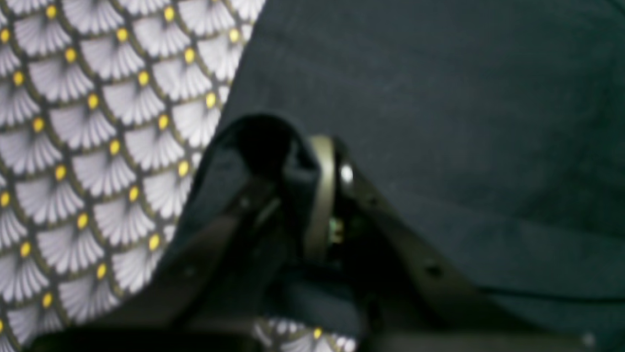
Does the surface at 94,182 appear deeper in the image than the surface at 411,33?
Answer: No.
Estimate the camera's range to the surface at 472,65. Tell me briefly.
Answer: Around 18.6 cm.
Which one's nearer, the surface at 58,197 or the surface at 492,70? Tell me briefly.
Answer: The surface at 58,197, by the look of it.
